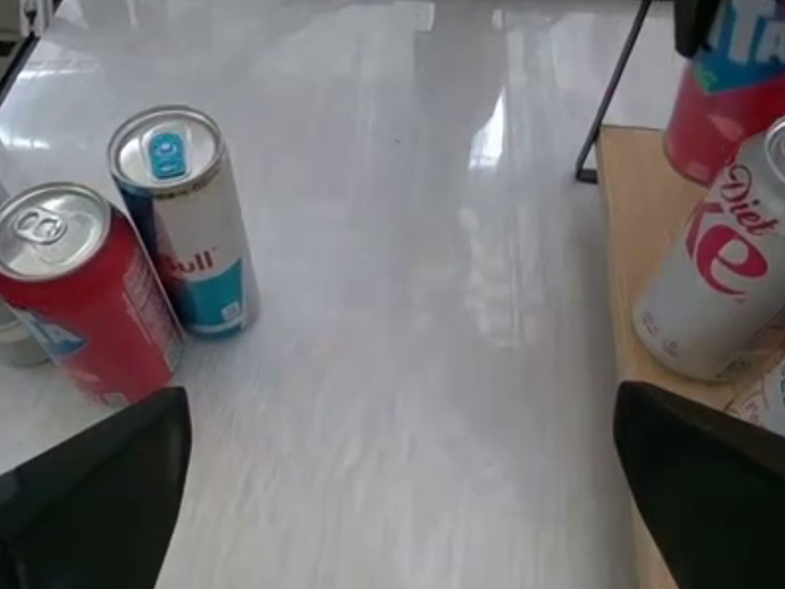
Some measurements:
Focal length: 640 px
the slim silver-and-blue aluminium can at pixel [167, 155] physical width - 4.7 cm.
